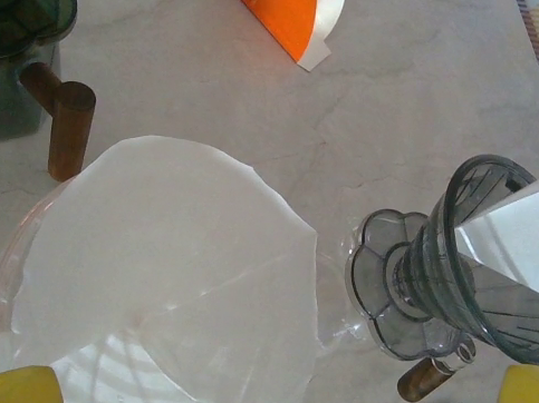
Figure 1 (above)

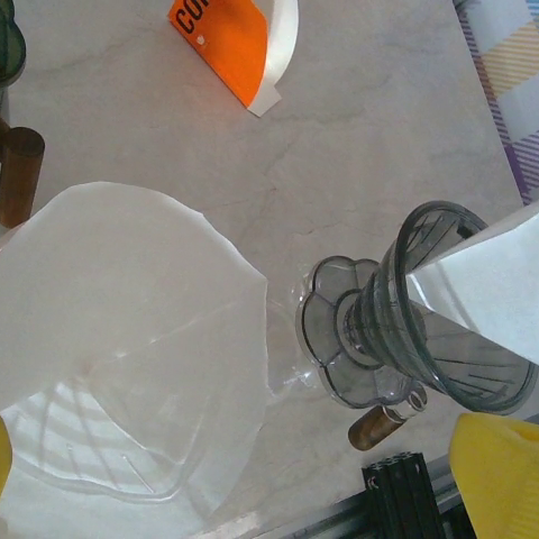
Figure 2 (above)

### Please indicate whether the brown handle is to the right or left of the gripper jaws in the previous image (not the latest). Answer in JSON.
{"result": "right"}

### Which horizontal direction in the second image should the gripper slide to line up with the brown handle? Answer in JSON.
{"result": "right"}

